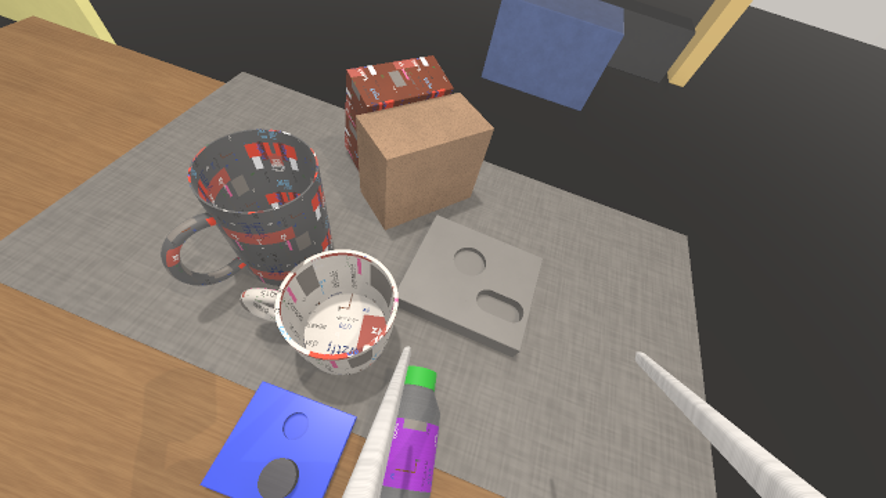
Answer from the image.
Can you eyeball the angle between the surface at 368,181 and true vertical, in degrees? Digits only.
0
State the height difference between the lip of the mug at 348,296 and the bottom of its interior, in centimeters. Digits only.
6.4
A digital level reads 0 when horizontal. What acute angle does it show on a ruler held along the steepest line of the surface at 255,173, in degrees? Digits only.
89
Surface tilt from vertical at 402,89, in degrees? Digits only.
76
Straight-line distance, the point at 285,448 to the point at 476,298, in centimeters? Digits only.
19.0
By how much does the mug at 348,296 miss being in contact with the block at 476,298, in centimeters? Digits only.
0.9
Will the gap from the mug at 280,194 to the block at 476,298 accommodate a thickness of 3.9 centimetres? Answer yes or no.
yes
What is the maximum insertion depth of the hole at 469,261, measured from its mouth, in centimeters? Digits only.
0.6
